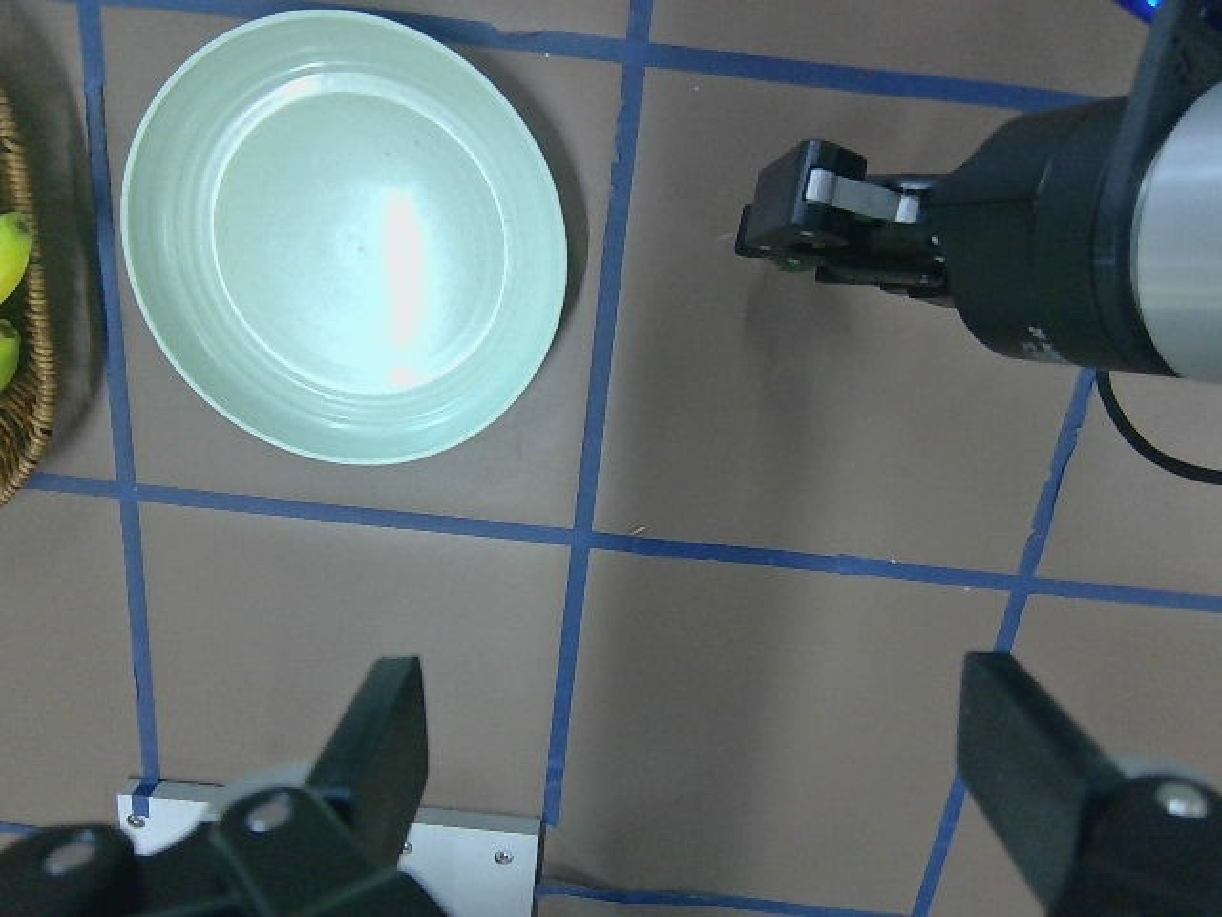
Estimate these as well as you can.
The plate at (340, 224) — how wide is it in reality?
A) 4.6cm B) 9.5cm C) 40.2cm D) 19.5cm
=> D) 19.5cm
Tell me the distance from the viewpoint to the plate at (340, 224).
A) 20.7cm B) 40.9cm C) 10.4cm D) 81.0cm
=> B) 40.9cm
